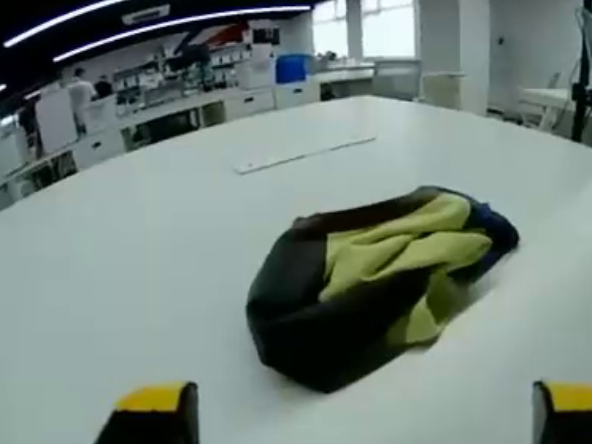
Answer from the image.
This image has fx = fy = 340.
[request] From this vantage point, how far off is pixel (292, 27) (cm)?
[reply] 657.5 centimetres
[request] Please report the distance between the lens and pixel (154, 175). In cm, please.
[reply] 68.6 centimetres
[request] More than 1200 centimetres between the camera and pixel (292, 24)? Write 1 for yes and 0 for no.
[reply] 0
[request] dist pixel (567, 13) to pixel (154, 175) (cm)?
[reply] 547.5 centimetres
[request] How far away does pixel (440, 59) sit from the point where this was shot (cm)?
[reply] 388.9 centimetres
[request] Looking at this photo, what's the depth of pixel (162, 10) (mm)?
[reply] 4937 millimetres
